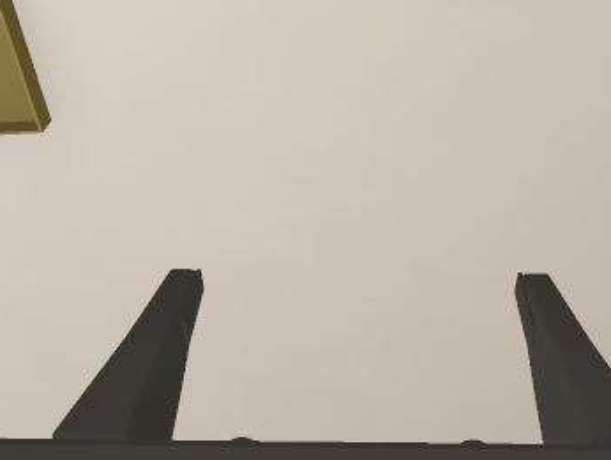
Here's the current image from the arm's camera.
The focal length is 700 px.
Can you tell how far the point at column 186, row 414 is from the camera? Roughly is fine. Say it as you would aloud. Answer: Sixty-nine centimetres
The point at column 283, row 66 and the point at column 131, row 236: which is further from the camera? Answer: The point at column 131, row 236
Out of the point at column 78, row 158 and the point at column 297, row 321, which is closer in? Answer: The point at column 78, row 158
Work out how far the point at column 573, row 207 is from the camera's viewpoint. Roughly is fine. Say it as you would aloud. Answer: Fifty-three centimetres
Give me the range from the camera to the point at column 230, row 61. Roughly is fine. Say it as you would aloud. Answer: Forty-seven centimetres
